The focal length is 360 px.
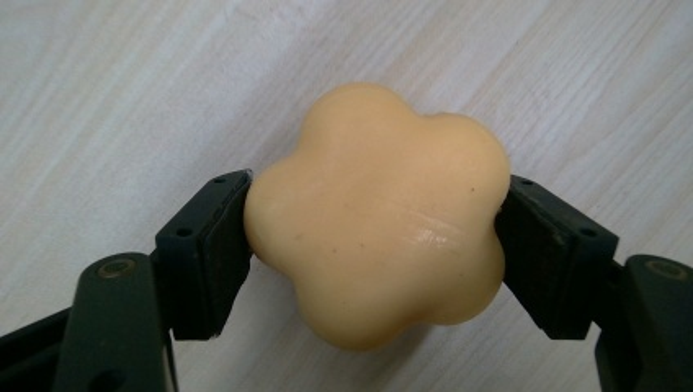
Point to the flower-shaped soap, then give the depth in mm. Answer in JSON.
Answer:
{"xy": [375, 213], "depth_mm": 77}

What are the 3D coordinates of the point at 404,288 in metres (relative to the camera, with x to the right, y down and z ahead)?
(0.012, 0.020, 0.076)

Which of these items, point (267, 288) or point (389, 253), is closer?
point (389, 253)

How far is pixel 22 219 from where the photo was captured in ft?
0.38

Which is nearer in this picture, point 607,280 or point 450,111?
point 607,280

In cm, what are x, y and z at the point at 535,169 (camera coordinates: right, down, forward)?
(6.3, -0.9, 11.9)

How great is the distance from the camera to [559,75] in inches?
4.70

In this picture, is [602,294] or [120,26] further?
[120,26]

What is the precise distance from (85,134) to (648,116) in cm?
18.8

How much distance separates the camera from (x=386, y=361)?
117 mm

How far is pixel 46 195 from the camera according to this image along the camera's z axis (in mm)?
115

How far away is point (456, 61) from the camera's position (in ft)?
0.39

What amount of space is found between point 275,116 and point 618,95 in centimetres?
11.6

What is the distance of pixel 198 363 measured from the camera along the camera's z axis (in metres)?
0.12

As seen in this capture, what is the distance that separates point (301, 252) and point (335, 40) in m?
0.08

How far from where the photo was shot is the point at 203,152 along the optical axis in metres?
0.12

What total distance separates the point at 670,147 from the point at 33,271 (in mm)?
216

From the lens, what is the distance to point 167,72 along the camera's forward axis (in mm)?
116
